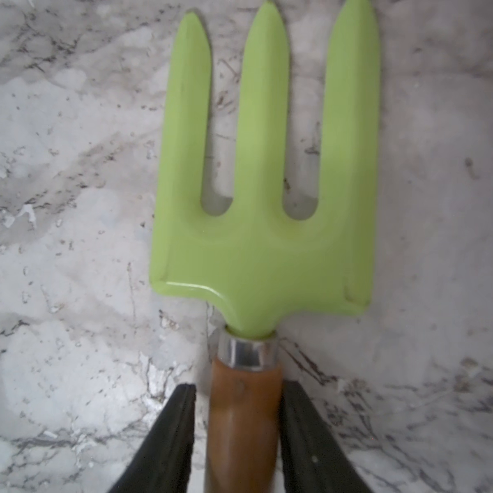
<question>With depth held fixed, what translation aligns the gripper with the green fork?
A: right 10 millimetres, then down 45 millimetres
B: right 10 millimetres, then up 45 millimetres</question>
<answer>B</answer>
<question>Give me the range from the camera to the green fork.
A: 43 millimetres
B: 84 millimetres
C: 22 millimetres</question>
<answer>B</answer>
